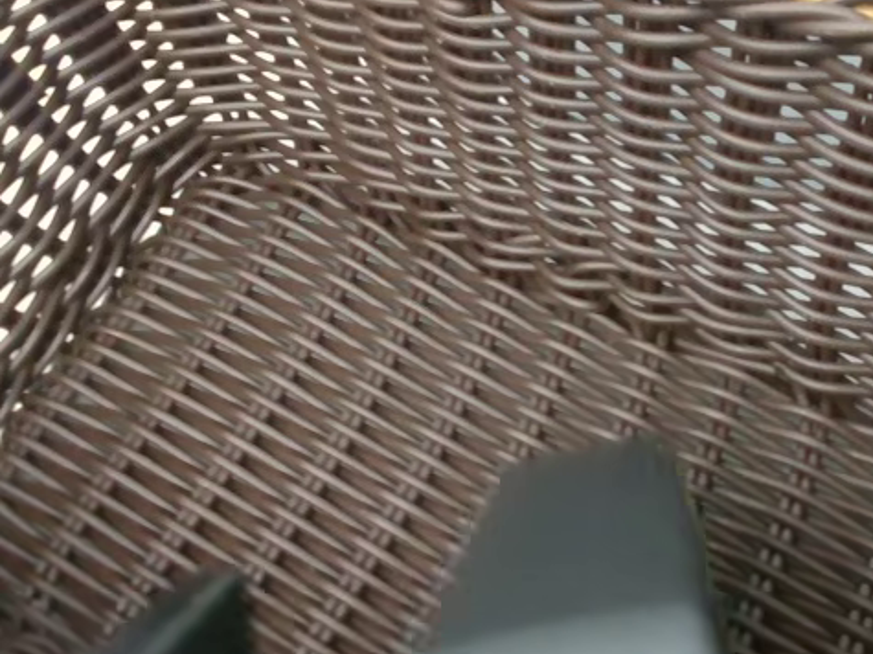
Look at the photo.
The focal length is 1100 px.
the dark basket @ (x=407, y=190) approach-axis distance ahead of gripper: 0.194m
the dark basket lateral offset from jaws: left by 0.053m
